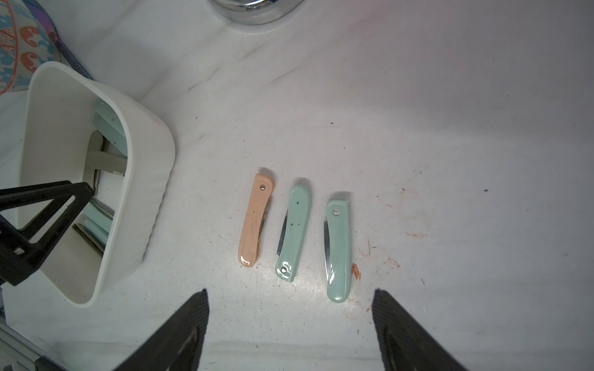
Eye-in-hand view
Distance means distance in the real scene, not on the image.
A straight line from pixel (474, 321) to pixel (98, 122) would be 0.464 meters long.
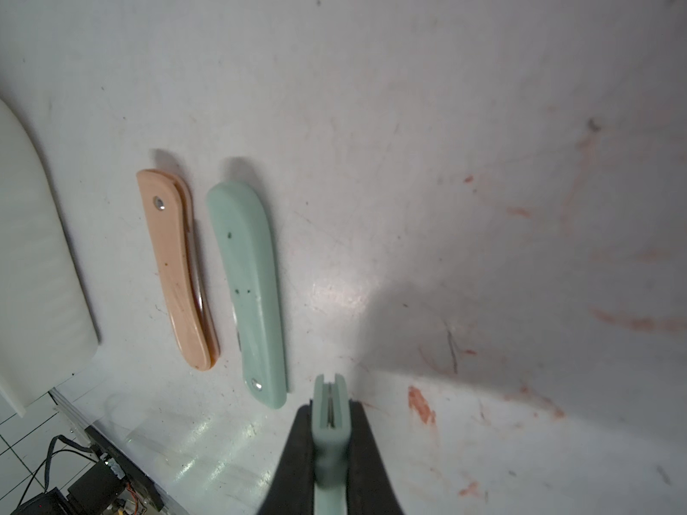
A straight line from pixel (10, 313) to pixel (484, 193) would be 0.270 meters long.
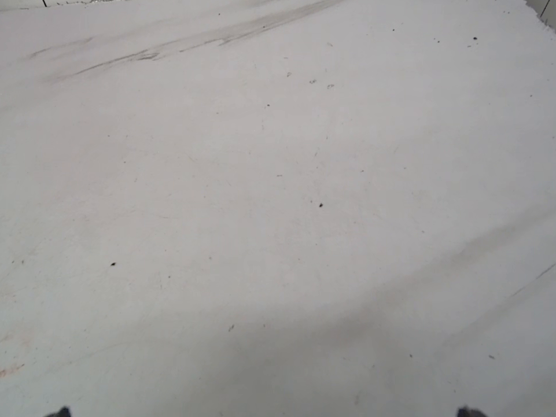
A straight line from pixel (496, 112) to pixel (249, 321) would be 0.205 meters long.
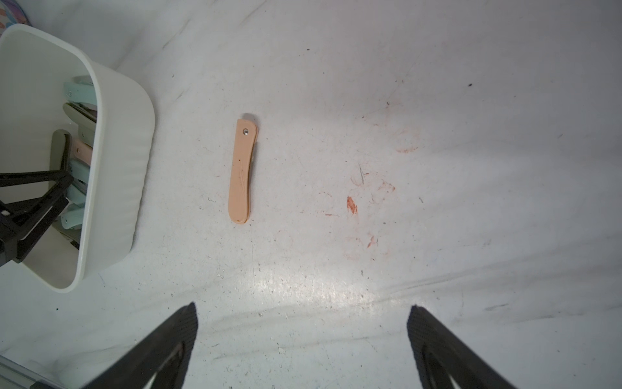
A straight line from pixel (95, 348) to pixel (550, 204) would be 0.589 meters long.
